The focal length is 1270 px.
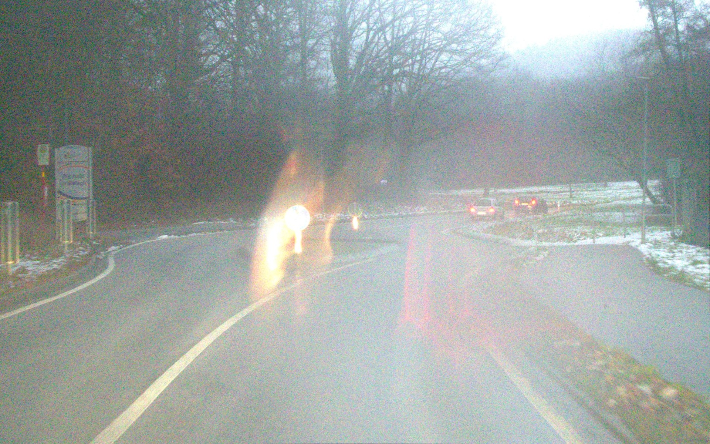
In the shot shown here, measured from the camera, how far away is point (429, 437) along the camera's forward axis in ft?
27.3

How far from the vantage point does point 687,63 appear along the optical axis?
58.6 meters

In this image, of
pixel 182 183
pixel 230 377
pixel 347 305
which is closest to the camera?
pixel 230 377

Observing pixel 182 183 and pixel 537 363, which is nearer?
pixel 537 363

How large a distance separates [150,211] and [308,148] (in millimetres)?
24979

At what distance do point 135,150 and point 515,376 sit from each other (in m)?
49.3

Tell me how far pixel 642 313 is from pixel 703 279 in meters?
5.09

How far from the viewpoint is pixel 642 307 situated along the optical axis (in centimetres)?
1625

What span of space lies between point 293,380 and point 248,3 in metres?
24.8

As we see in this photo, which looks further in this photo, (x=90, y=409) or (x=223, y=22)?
(x=223, y=22)

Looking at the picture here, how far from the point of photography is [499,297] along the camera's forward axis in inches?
723

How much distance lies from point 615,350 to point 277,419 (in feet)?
12.0

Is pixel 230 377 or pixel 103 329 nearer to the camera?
pixel 230 377

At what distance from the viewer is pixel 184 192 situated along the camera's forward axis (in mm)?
63522

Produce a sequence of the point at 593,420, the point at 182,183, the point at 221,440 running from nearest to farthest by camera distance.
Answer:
the point at 221,440 < the point at 593,420 < the point at 182,183

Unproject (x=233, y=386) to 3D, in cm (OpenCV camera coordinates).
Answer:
(-100, 140, 1060)

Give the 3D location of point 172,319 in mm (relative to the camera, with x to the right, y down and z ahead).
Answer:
(-2274, 1283, 16036)

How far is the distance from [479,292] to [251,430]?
40.7ft

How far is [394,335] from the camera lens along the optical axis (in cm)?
1410

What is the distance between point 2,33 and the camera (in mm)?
28975

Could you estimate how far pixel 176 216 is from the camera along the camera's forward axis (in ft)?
201

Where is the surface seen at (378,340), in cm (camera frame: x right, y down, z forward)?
(28, 132, 1376)

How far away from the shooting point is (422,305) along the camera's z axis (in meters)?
18.4
